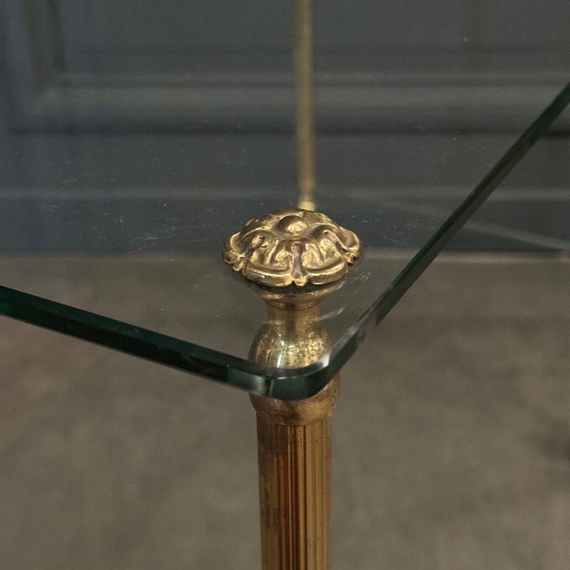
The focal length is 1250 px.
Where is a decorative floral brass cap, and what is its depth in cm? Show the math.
Position in the image: (291, 249)
Edge pixels: (222, 250), (359, 248)
Span in pixels = √((359 − 222)² + (250 − 248)²) = 137 px
Actual span ≈ 4.2 cm
Distance = focal length × actual span / span in pixels = 1250 × 4.2 / 137 = 38.3 cm
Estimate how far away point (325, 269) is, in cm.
37.6
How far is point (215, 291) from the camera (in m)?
0.38
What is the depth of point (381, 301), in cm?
35.9
